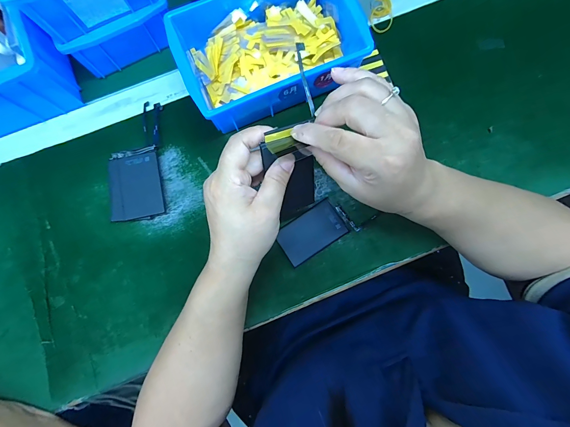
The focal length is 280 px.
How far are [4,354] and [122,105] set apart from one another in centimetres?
32.1

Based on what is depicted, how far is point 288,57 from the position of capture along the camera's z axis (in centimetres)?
32.6

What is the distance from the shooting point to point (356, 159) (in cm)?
19.0

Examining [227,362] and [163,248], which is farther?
[163,248]

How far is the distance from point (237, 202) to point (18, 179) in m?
0.325

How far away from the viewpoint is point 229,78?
0.327m

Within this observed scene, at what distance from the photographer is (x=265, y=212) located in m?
0.211

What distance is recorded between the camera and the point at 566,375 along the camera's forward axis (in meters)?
0.186

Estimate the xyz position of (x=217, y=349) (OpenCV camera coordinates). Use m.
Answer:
(-0.058, 0.117, 0.236)

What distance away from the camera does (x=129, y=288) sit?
1.037 feet

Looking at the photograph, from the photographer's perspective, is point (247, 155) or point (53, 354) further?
point (53, 354)

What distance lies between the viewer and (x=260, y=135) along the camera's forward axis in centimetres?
21.7

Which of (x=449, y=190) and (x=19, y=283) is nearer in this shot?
(x=449, y=190)

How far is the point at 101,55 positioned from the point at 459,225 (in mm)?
443

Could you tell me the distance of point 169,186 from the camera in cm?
33.7

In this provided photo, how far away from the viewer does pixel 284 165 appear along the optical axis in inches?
8.99

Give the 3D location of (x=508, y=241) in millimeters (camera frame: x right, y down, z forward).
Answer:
(210, 26, 259)

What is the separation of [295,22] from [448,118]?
0.733ft

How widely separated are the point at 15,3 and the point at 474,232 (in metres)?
0.472

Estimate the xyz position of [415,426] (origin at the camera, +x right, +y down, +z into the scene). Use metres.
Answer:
(0.085, 0.140, 0.180)

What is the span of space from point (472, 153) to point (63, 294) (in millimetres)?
514

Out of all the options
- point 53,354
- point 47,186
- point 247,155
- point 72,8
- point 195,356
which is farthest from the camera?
point 47,186

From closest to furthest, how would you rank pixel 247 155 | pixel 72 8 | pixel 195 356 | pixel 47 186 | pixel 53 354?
1. pixel 247 155
2. pixel 195 356
3. pixel 72 8
4. pixel 53 354
5. pixel 47 186
